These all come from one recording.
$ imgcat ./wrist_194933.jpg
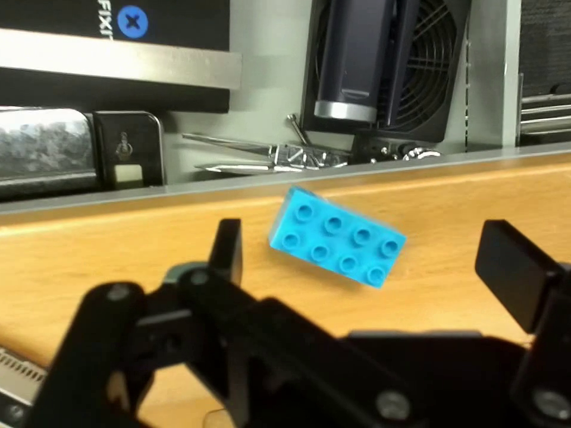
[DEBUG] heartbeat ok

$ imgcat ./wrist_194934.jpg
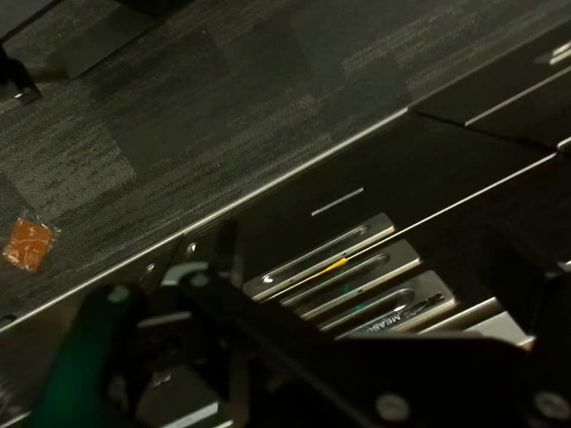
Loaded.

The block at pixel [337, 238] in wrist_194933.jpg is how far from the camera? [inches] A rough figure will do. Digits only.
9
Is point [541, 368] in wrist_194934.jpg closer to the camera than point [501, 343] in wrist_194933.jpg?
yes
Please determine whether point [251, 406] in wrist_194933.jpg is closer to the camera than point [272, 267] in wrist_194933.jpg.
yes
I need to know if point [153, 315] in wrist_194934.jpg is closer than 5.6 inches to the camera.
yes
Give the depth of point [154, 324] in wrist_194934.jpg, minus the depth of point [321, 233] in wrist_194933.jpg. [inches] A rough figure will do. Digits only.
-4
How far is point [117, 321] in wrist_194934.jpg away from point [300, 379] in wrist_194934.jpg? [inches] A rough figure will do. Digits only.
2
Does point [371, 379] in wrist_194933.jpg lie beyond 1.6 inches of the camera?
yes
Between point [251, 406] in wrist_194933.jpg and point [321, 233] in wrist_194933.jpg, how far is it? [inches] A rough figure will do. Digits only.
5
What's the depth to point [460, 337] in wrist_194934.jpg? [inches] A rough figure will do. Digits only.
4
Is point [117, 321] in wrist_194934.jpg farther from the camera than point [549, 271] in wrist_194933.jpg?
no
